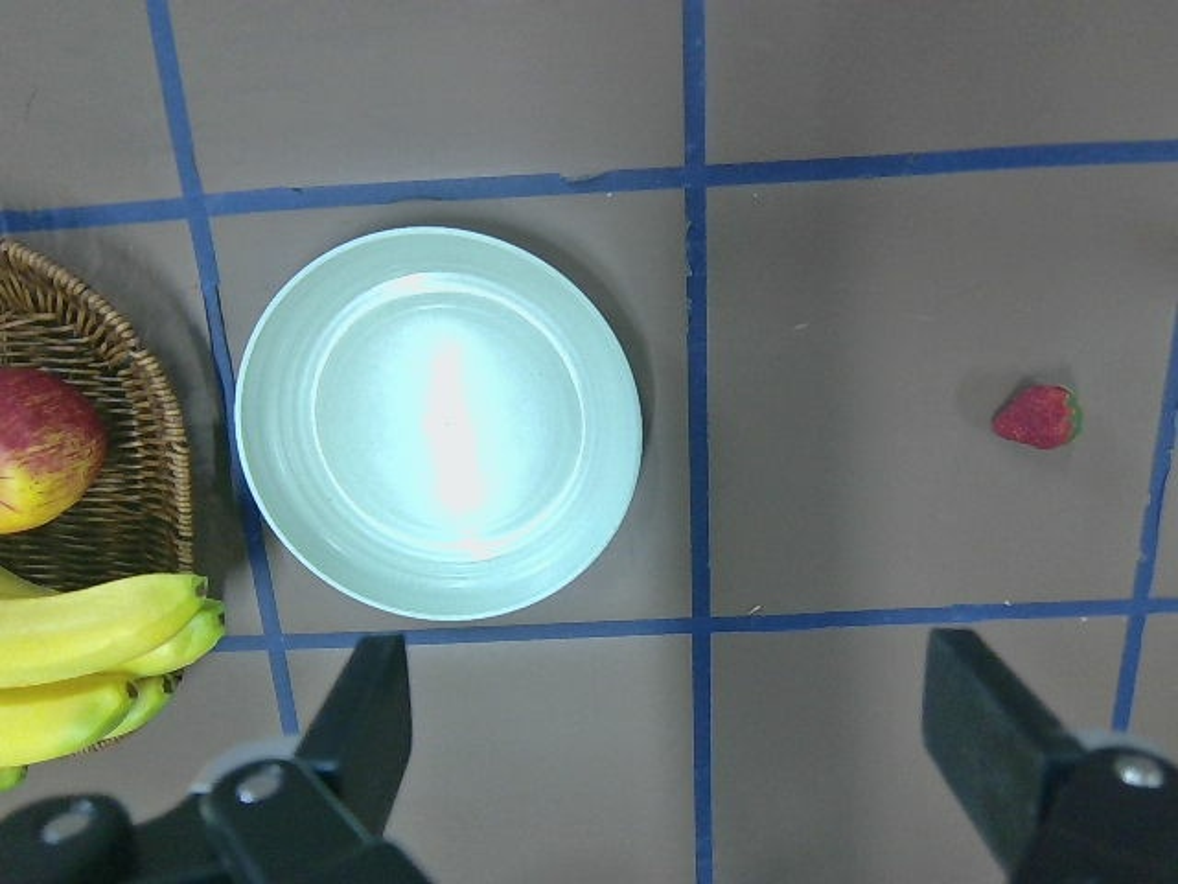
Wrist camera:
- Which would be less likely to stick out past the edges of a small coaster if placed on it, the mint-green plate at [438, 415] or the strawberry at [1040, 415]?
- the strawberry
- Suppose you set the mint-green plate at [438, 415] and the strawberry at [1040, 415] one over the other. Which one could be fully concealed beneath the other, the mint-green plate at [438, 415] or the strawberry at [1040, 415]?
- the strawberry
